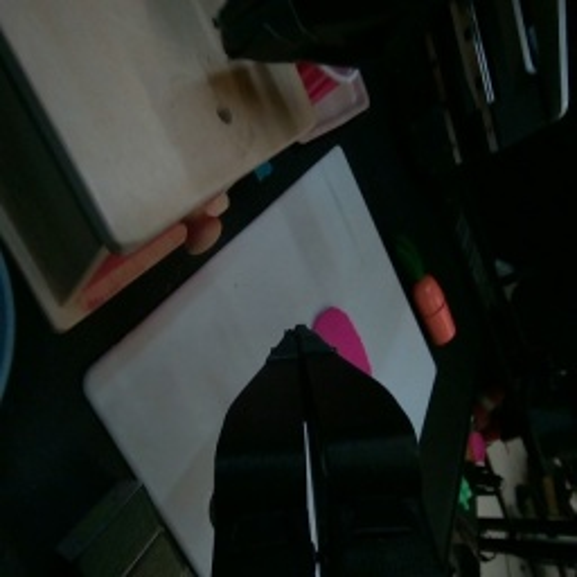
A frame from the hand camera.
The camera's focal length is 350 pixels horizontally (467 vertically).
<question>Report the point-to-point distance between the point at (431, 451) and the point at (147, 278). In centimeters, please.</question>
<answer>They're about 20.7 cm apart.</answer>
<question>Find the distance between the point at (129, 163) and the camera. In centimeters, please.</question>
<answer>That's 14.3 cm.</answer>
<question>Give me the depth of the point at (431, 451). In centimeters, please.</question>
<answer>Maybe 7.2 cm.</answer>
